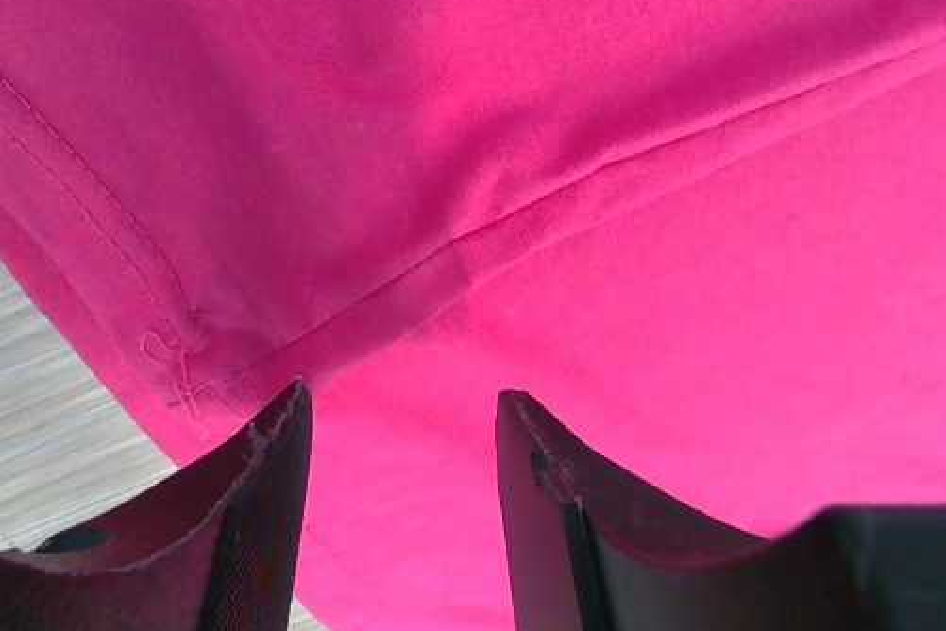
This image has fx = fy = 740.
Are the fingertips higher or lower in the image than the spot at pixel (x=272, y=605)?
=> higher
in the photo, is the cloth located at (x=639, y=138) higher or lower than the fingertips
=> higher
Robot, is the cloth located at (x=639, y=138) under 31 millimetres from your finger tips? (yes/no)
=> no
